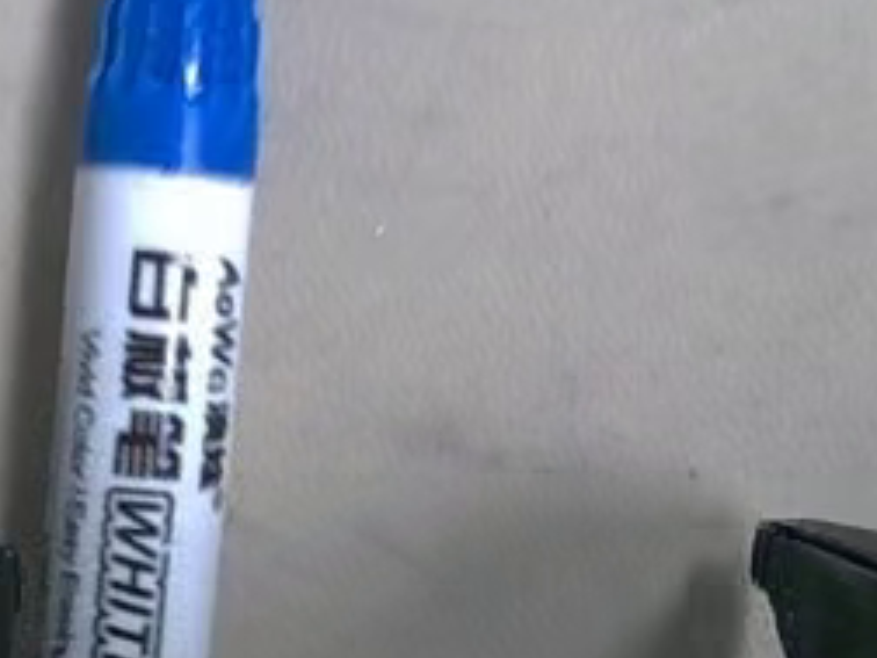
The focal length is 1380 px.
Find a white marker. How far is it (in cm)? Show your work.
Location: (144, 523)
Edges: (60, 423), (226, 439)
Apparent size = sqrt((226 - 60)^2 + (439 - 423)^2) = 167 px
Physical size: about 1.3 cm
Depth = focal length * physical size / apparent size = 1380 * 1.3 / 167 = 10.7 cm
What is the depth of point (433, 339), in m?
0.108
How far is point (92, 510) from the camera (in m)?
0.104
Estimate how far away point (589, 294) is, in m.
0.107
